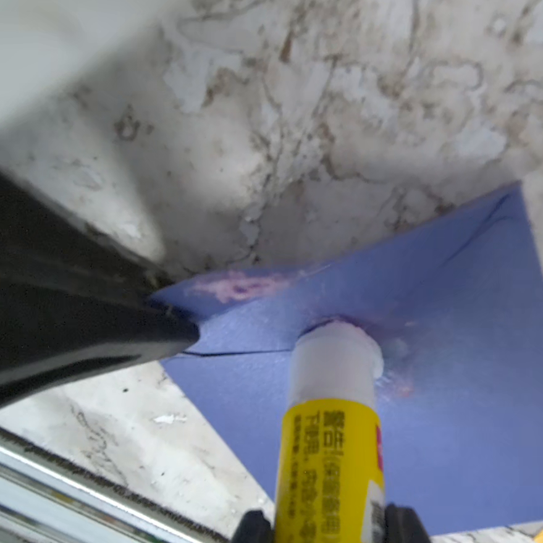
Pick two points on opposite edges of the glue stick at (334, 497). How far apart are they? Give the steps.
True size ≈ 2.0 cm
Edge pixels: (275, 497), (384, 497)
Size in the image = 384 - 275 = 109 px
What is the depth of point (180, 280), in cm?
12.0
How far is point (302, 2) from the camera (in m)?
0.083
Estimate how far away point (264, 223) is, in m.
0.107
